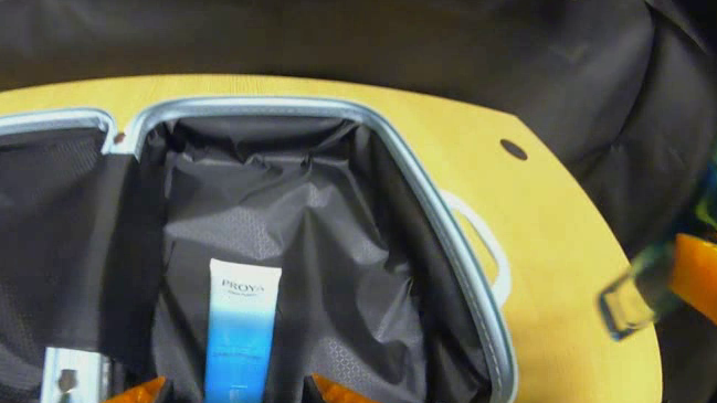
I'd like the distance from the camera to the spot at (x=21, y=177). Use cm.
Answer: Its depth is about 18.0 centimetres.
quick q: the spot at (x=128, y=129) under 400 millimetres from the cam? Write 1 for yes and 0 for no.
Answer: 1
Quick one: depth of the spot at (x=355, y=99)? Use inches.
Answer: It's roughly 20.1 inches from the lens.
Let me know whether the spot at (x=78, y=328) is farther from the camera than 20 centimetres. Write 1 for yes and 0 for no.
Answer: 0
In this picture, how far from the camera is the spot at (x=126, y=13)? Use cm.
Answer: About 32.6 centimetres.
